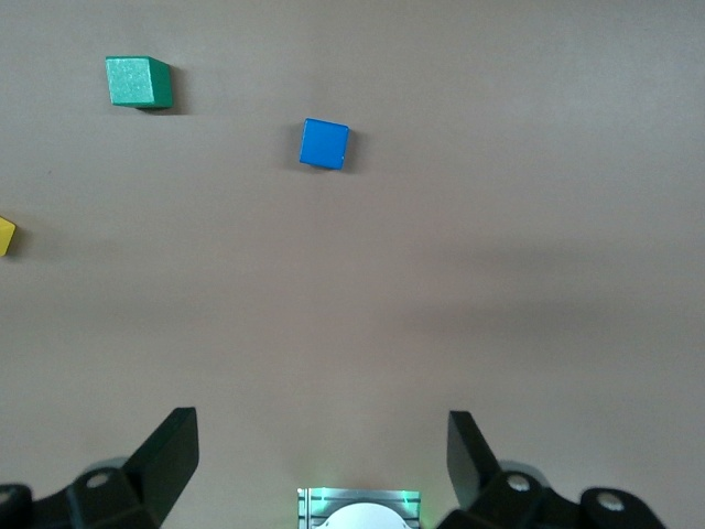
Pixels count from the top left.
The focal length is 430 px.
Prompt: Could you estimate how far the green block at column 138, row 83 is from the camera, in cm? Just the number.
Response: 46.5

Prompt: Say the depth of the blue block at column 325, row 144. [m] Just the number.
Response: 0.483

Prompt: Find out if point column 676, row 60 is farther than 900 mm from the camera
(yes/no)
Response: No

